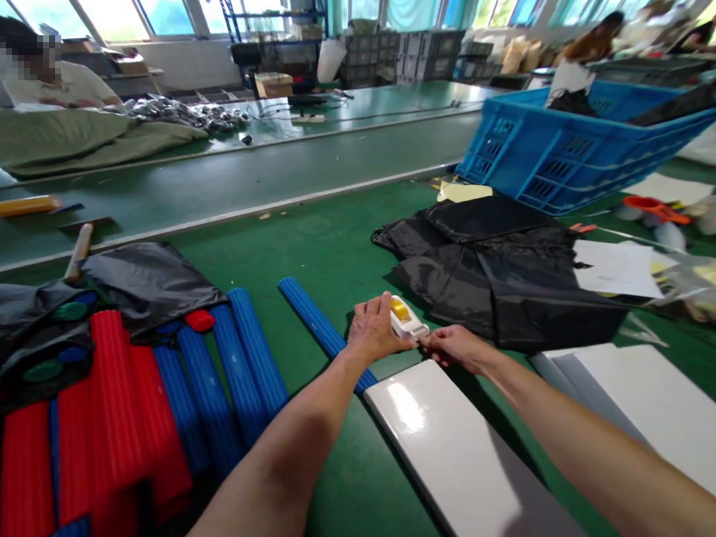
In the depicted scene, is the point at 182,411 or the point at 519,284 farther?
the point at 519,284

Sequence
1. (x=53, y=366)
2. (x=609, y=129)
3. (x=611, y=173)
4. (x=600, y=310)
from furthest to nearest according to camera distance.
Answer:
(x=611, y=173)
(x=609, y=129)
(x=600, y=310)
(x=53, y=366)

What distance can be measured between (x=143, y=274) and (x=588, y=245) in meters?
1.042

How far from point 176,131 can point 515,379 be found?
1621mm

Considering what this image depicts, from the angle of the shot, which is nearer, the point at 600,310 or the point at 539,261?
the point at 600,310

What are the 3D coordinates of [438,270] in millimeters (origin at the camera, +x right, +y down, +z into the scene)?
(166, 5, 563)

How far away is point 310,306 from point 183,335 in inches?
9.28

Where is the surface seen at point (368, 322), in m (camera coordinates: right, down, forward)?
(0.017, 0.120, 0.455)

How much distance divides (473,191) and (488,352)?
0.746 meters

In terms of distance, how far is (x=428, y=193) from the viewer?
2.946 feet

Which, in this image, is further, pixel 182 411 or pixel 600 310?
pixel 600 310

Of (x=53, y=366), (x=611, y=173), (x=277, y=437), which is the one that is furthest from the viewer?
(x=611, y=173)

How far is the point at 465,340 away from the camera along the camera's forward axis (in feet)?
1.403

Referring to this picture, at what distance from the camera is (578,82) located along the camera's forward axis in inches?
34.31

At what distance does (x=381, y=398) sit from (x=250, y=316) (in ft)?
1.430

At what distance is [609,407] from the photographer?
38.9 cm

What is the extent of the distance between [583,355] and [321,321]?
1.340 ft

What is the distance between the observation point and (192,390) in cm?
39.8

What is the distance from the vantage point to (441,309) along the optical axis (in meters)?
0.527

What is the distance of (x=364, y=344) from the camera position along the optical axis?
424 millimetres

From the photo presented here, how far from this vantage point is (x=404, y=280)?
0.568 metres

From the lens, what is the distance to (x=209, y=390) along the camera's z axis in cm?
40.2

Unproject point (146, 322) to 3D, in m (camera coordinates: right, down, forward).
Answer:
(-0.355, 0.119, 0.421)
